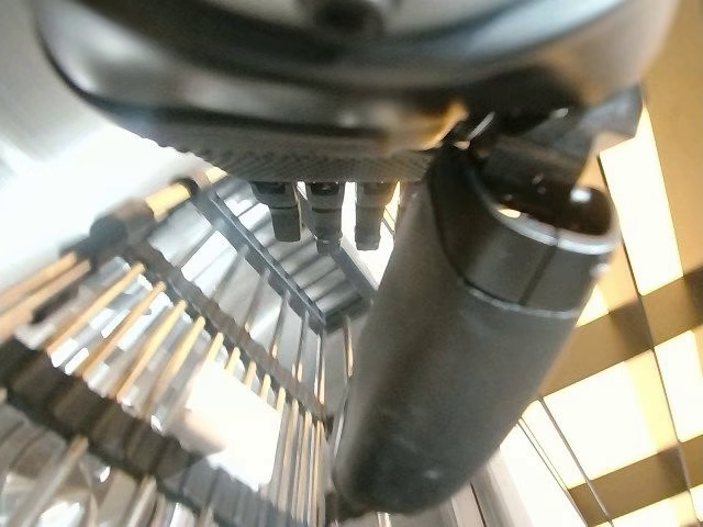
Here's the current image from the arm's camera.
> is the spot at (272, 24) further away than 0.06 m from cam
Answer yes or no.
No.
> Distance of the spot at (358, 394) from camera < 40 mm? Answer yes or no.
No.
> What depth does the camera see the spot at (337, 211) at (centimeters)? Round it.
14 cm.
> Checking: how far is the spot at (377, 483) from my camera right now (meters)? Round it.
0.08 m.
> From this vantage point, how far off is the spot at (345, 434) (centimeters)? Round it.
8 cm.
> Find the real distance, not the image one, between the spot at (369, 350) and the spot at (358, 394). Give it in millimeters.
12 mm.
